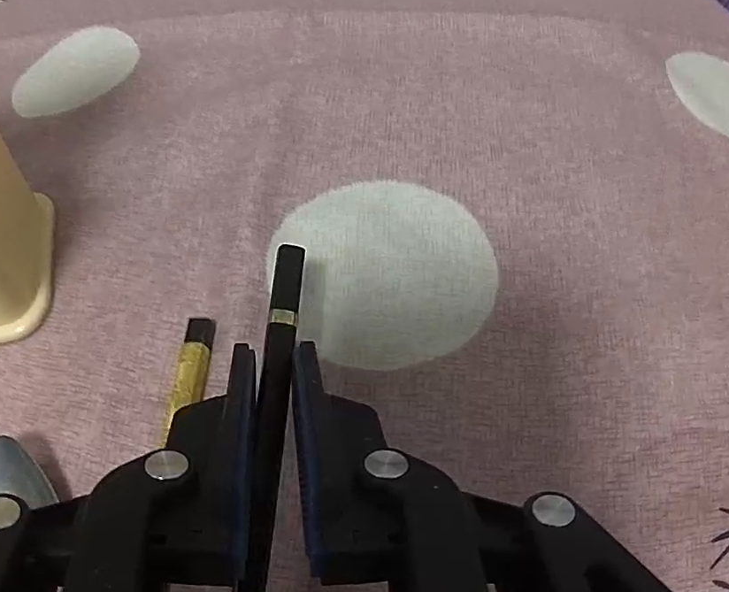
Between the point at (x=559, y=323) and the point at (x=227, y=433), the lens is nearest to the point at (x=227, y=433).
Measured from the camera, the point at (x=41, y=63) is 23 cm away.
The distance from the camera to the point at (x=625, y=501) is 13 cm.
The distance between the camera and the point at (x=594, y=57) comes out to 22 cm.
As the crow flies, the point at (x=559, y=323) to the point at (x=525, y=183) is 5 cm.
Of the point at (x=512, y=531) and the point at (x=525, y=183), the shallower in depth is the point at (x=512, y=531).
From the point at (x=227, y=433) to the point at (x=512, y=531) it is 5 cm.
